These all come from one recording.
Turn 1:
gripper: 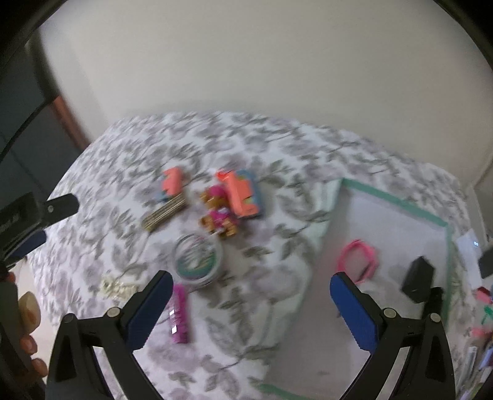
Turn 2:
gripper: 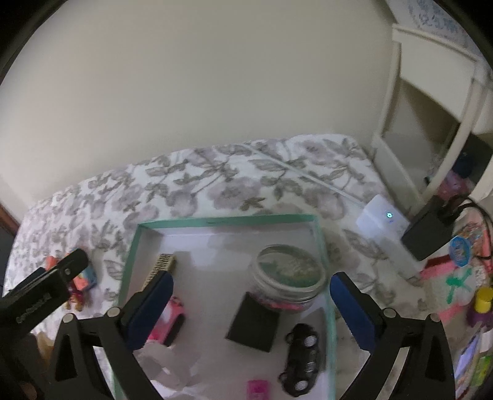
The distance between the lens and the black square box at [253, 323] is 15.0 cm.
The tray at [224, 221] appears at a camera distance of 22.2 cm.
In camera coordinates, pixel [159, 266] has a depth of 19.7 cm.
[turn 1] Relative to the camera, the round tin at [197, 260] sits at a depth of 21.7 cm.
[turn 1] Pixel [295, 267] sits 22.7 cm from the camera.
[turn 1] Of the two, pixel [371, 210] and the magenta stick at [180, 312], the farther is pixel [371, 210].
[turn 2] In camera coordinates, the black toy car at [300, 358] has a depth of 12.6 cm.
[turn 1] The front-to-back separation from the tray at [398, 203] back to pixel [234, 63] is 11.8 cm.
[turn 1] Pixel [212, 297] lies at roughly 21.8 cm from the camera.
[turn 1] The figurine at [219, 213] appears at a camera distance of 25.6 cm.
